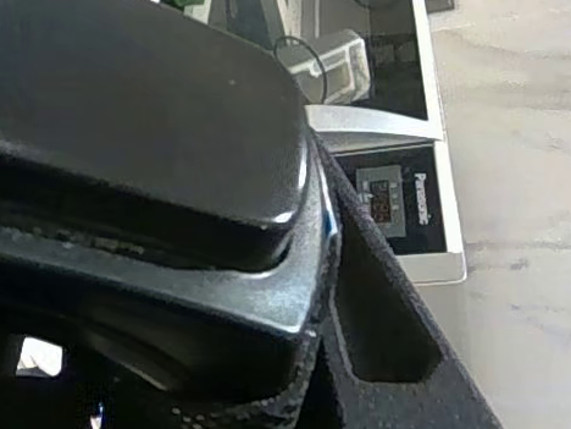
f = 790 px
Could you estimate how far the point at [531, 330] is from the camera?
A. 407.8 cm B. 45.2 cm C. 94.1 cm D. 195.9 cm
C
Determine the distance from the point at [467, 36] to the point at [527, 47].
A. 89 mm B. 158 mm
A
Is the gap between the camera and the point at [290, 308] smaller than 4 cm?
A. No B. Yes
A
